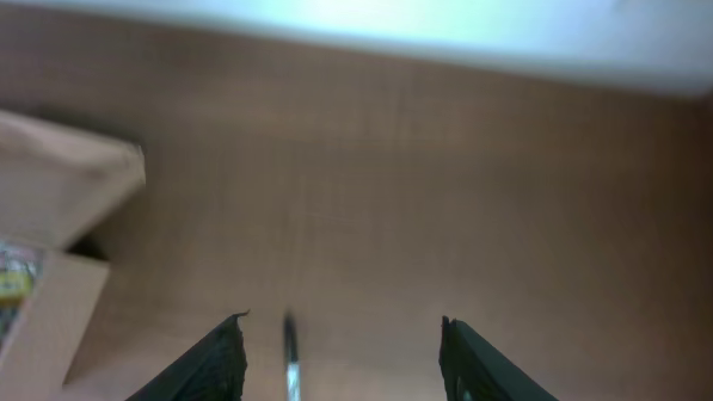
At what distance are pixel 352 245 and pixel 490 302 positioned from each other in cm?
18.3

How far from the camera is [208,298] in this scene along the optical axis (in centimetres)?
44.5

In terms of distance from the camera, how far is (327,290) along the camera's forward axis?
1.521 feet

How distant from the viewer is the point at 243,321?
44.1cm

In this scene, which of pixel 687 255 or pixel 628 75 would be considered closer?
pixel 687 255

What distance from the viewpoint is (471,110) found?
56.7cm

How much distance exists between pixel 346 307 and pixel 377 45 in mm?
380

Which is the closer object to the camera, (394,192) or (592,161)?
(394,192)

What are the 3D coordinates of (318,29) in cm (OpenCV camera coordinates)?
(-5.6, -24.8, 55.6)

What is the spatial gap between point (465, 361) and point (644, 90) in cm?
71.7

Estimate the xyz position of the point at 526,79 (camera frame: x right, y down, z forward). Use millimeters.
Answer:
(259, -185, 596)

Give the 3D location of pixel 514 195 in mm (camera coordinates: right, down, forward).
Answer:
(214, -7, 532)

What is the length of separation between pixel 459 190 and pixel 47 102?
563 mm

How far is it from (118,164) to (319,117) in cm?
26.2

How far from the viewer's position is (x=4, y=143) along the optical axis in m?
0.459

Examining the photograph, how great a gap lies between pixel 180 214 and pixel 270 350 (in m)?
0.197

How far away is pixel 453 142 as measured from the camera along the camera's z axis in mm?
546

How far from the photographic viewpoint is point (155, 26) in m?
0.553

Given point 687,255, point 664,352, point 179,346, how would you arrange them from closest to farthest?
point 179,346 < point 664,352 < point 687,255

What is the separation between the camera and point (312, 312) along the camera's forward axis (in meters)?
0.453

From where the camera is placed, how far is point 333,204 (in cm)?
49.8

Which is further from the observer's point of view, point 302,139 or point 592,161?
point 592,161

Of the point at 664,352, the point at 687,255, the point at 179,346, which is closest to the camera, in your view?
the point at 179,346
